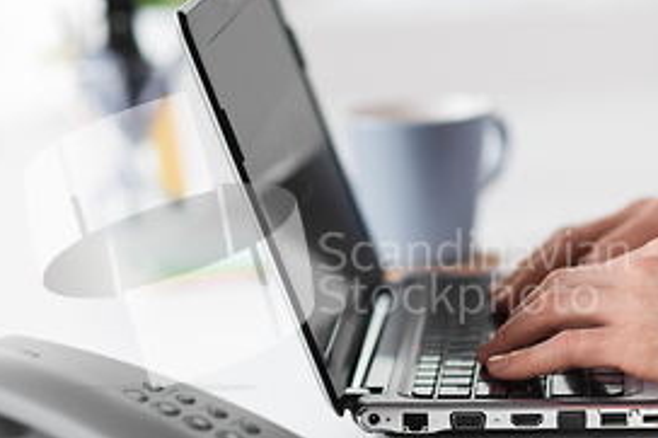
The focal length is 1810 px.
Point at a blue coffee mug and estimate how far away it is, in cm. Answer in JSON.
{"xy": [424, 175], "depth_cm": 100.1}
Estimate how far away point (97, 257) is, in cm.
81.7
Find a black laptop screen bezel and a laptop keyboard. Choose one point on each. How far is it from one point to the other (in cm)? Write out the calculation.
Black laptop screen bezel: at (197, 37), depth ≈ 77.9 cm
Laptop keyboard: at (475, 381), depth ≈ 78.0 cm
Offset in the image plane ≈ 19.0 cm
Depth offset = 78.0 − 77.9 = 0.1 cm
Distance = √(offset in the image plane² + depth offset²) = √(19.0² + 0.1²) = 19.0 cm
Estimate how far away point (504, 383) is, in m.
0.776
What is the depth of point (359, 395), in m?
0.770
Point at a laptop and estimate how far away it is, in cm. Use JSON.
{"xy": [347, 277], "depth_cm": 88.3}
